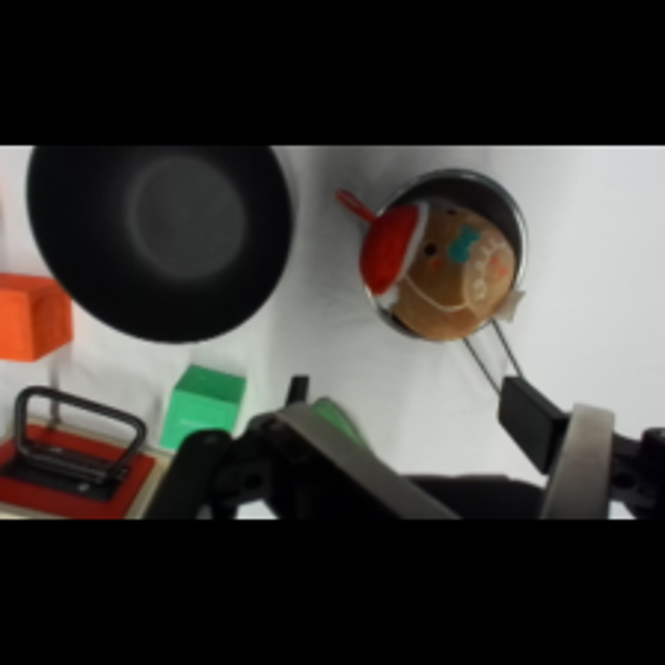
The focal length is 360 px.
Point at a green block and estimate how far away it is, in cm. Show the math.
Location: (203, 399)
Edges: (169, 405), (236, 421)
Size in the image = sqrt((236 - 169)^2 + (421 - 405)^2) = 69 px
Real size: about 5.5 cm
Distance from the camera = focal length * real size / size in the image = 360 * 5.5 / 69 = 28.7 cm
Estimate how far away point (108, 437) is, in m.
0.34
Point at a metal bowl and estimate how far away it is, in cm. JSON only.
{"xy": [476, 191], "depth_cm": 27.4}
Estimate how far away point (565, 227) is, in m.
0.32
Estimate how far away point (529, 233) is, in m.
0.32
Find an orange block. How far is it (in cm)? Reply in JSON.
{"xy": [37, 316], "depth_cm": 27.3}
